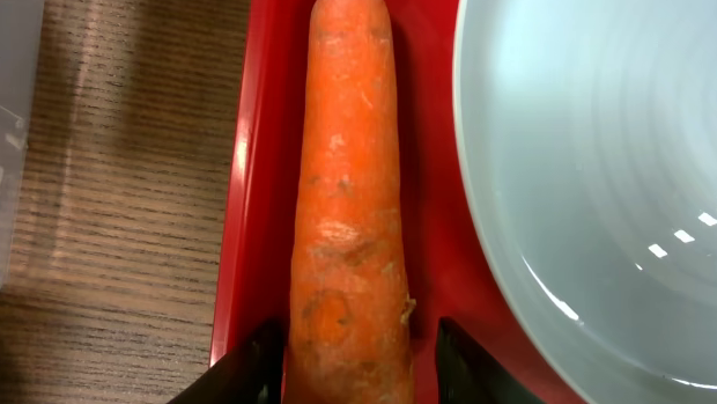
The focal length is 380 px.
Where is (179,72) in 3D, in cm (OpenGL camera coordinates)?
(-4.7, 3.4, -9.8)

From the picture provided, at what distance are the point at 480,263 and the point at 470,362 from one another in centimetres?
3.7

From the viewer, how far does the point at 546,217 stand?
97mm

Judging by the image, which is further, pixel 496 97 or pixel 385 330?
pixel 496 97

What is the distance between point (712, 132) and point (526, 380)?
0.082 meters

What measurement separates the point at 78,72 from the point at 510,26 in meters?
0.111

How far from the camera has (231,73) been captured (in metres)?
0.098

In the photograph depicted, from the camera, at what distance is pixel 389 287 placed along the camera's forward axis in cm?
7.5

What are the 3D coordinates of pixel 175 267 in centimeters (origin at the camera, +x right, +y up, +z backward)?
(-5.0, -1.8, -10.3)

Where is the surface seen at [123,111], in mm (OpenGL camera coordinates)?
(-62, 24, -99)

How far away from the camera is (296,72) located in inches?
3.48

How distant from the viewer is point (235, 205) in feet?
0.275

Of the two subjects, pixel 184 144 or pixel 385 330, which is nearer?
pixel 385 330

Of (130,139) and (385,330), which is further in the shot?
(130,139)

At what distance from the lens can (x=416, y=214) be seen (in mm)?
100

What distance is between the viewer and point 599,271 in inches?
3.89

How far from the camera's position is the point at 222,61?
3.87 inches

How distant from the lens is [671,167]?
9.7 centimetres

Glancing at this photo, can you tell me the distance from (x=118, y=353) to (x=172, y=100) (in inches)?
2.85

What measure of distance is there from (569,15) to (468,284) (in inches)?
2.87

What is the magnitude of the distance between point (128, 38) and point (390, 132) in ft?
0.243
